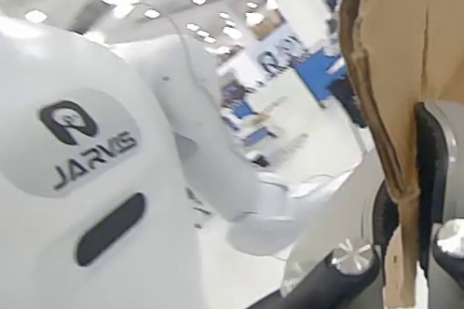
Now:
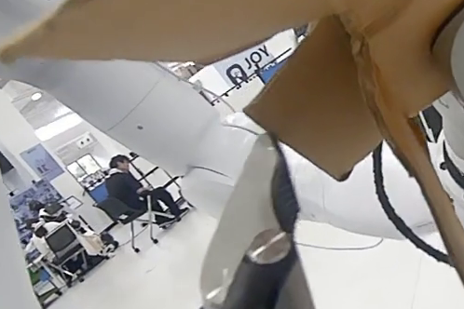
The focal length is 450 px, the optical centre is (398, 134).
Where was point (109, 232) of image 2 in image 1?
hidden
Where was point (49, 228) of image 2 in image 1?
hidden
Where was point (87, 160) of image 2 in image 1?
hidden
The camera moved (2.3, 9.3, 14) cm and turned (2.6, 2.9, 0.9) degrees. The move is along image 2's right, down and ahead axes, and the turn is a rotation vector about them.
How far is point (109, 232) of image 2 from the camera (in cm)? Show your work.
In image 1: hidden, so can't triangulate
Depth by eye ≈ 478.5 cm
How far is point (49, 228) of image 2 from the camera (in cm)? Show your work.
In image 1: hidden, so can't triangulate
Depth by eye ≈ 464.4 cm
